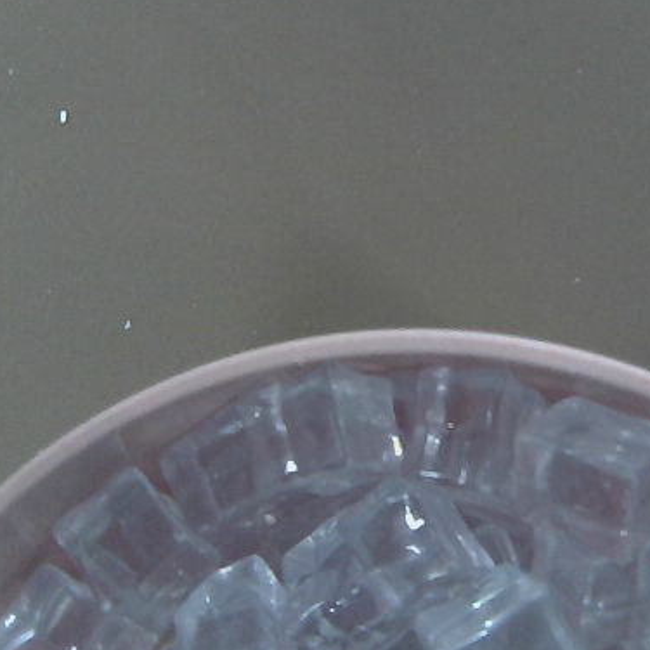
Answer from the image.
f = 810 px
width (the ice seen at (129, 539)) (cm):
3
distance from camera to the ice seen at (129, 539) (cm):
16
